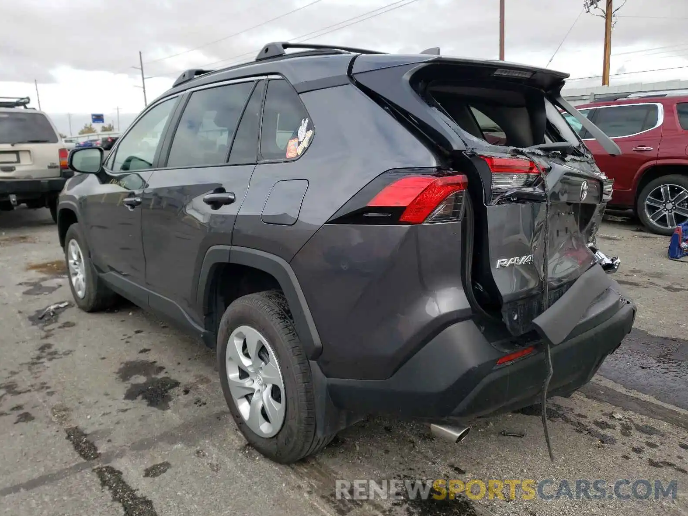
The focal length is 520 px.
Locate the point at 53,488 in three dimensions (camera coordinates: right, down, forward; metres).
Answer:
(-1.30, 1.03, 2.36)

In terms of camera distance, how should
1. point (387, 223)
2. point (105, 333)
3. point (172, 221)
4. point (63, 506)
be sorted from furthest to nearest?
point (105, 333) → point (172, 221) → point (63, 506) → point (387, 223)

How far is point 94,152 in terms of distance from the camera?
4117 millimetres

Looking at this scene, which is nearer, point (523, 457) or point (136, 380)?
point (523, 457)

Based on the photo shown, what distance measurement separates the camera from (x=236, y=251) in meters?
2.46

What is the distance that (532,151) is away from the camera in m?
2.22

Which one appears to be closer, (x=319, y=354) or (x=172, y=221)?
(x=319, y=354)

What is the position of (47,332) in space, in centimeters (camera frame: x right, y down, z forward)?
(-244, 62, 432)

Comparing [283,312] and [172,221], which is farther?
[172,221]

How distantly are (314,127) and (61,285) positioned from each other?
4.66m

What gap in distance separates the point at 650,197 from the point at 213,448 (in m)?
7.37

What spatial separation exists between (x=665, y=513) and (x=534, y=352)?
891mm

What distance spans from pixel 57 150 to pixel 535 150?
912 centimetres

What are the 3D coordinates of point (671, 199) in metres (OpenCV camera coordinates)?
(4.64, -0.83, 7.42)

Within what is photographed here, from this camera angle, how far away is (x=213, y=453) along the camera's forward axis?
8.51ft

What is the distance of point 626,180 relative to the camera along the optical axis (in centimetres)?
781

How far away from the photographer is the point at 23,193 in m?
8.77

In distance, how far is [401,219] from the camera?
1.88 m

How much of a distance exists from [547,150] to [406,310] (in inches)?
43.5

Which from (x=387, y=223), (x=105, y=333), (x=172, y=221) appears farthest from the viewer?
(x=105, y=333)

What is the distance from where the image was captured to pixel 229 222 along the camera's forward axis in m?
2.51

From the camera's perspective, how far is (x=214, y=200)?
8.58 feet

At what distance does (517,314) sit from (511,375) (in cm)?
23
